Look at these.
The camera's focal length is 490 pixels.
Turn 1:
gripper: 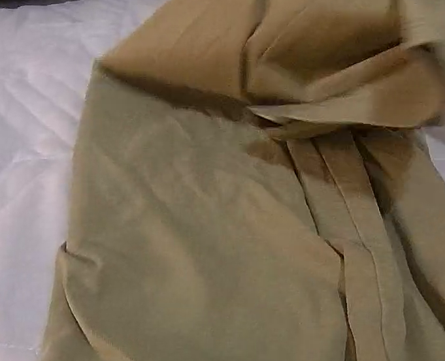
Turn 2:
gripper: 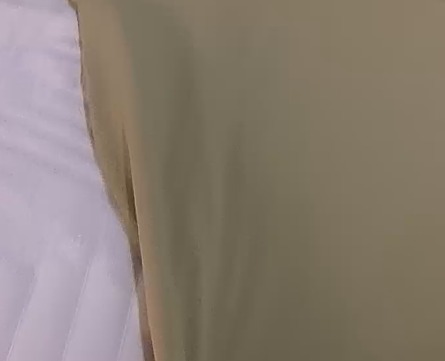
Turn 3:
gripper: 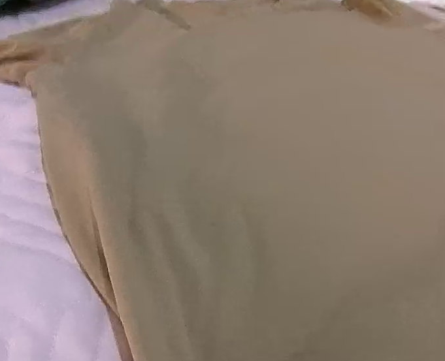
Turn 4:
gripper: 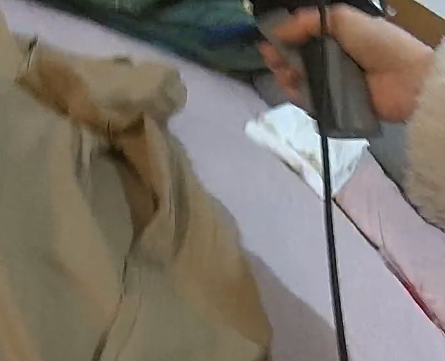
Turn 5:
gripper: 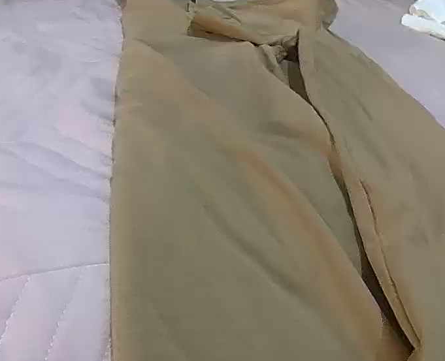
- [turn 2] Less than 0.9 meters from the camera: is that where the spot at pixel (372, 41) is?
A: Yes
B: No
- A: Yes
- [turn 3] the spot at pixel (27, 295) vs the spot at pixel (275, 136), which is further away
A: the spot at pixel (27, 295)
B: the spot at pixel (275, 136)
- B: the spot at pixel (275, 136)
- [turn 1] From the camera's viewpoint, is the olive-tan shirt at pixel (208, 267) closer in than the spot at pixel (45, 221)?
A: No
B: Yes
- B: Yes
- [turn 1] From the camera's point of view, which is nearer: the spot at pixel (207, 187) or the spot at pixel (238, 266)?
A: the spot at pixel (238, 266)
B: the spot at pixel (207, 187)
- A: the spot at pixel (238, 266)
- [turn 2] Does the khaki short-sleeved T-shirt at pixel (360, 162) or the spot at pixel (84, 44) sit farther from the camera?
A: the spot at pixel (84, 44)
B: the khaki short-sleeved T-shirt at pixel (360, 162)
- A: the spot at pixel (84, 44)
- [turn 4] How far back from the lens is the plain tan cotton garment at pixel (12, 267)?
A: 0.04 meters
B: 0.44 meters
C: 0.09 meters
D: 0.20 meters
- D: 0.20 meters
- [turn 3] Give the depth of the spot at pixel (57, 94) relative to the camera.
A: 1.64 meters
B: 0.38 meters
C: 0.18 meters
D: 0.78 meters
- B: 0.38 meters
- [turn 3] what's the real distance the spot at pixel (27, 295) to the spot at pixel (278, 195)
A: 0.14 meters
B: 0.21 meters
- A: 0.14 meters
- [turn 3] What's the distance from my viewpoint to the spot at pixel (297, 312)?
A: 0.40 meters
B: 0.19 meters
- B: 0.19 meters
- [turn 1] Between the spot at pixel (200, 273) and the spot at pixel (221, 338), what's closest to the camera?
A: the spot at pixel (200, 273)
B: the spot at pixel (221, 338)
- B: the spot at pixel (221, 338)
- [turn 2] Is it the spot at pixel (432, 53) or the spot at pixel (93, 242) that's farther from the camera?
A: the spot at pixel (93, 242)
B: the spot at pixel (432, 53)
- B: the spot at pixel (432, 53)
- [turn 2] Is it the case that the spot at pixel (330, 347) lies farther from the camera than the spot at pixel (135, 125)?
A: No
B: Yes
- A: No
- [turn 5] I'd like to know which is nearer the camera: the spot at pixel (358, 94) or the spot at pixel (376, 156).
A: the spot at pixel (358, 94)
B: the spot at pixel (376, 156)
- B: the spot at pixel (376, 156)
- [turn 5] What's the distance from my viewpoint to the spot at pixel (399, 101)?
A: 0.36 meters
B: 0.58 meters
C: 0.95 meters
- A: 0.36 meters
